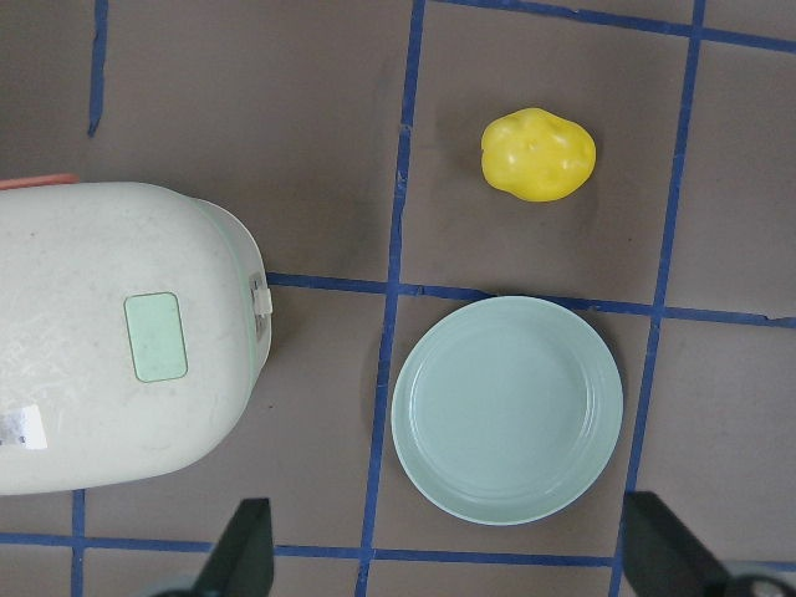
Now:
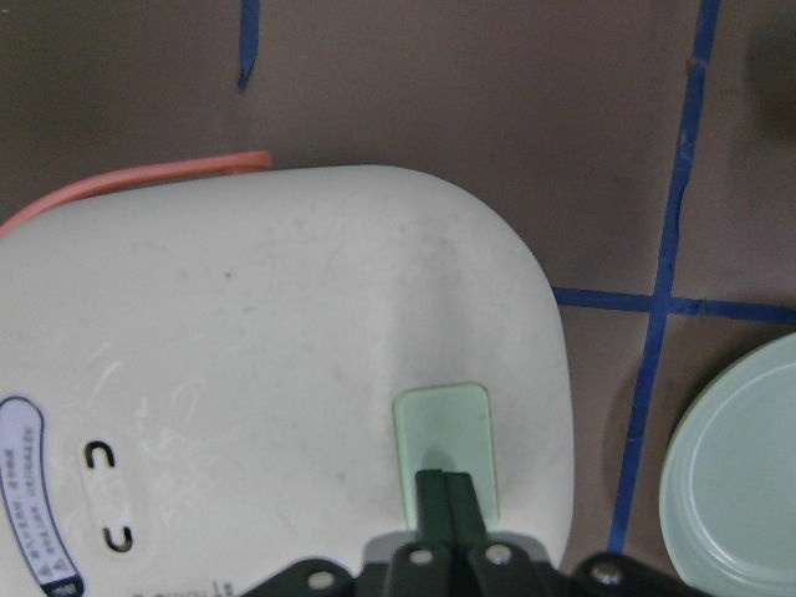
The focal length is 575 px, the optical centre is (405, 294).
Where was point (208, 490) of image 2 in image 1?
[20, 352]
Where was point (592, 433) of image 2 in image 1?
[352, 381]
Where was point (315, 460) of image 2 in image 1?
[80, 335]
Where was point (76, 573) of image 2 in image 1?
out of view
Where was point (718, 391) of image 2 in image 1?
[429, 346]
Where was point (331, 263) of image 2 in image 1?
[88, 228]
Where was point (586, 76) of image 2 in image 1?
[331, 134]
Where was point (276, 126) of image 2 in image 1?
[117, 162]
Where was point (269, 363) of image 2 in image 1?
[54, 281]
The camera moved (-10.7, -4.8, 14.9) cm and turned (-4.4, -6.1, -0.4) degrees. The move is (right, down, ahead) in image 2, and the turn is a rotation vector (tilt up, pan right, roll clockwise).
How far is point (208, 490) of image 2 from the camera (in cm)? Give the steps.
Same point in image 1: (20, 352)
Lens distortion: small
With the camera's turn undone = (20, 352) rotated by (4.4, 6.1, 0.4) degrees = (104, 303)
Disparity in y = 303 - 490 = -187 px
Pixels from centre = 303 - 294 = 9 px
Depth = (focal length × move down - pixels from centre × move ahead) / disparity = (575 × (-4.8) - 9 × 14.9) / (-187) = (-2760 - 134.1) / (-187) = -2894.1 / (-187) = 15.5 cm
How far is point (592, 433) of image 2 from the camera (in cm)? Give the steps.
Same point in image 1: (352, 381)
Lens distortion: small
With the camera's turn undone = (352, 381) rotated by (4.4, 6.1, 0.4) degrees = (413, 336)
Disparity in x = 413 - 592 = -179 px
Pixels from centre = 413 - 405 = 8 px
Depth = (focal length × move right - pixels from centre × move ahead) / disparity = (575 × (-10.7) - 8 × 14.9) / (-179) = (-6152.5 - 119.2) / (-179) = -6271.7 / (-179) = 35.0 cm
